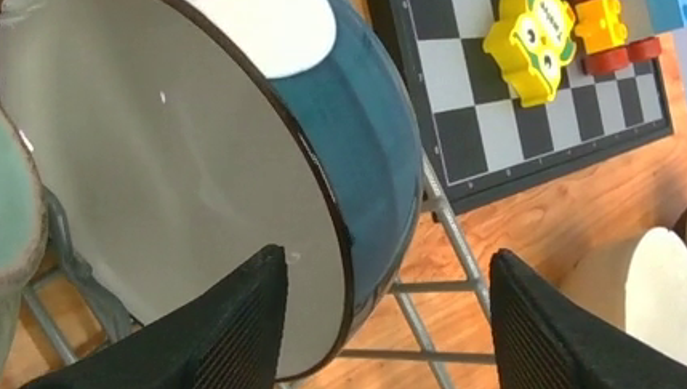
Query: Determine whether the cream bowl located at [655, 303] is positioned farther from the camera than the dark teal bowl located at [375, 125].
Result: Yes.
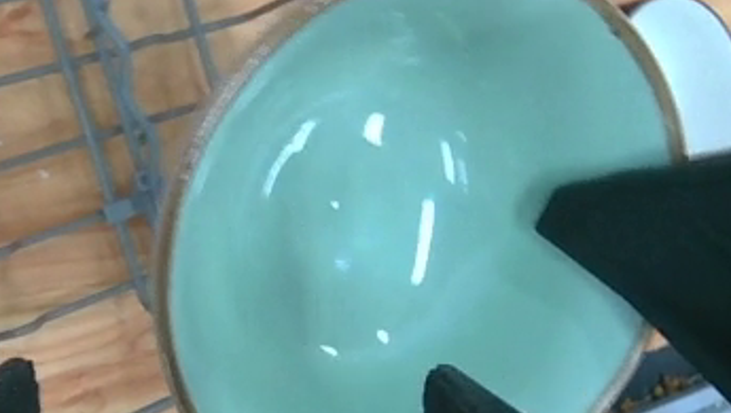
Query: Determine whether pixel [592, 15] is positioned farther from the camera than pixel [643, 405].
Result: No.
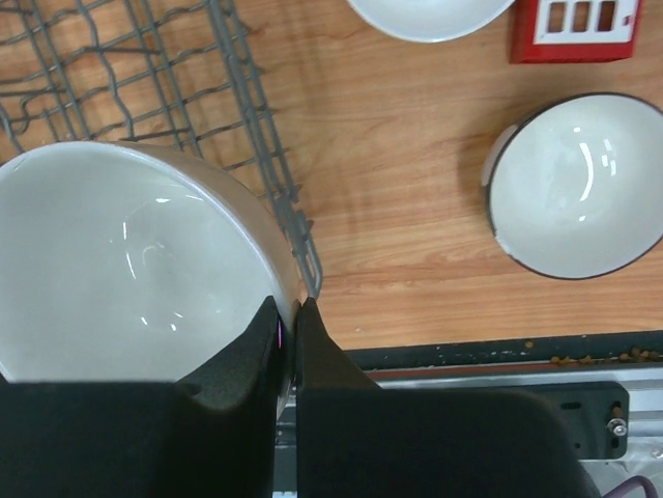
Query: Determine whether the white bowl located at [122, 271] is positioned farther from the camera than pixel [569, 397].
Result: No.
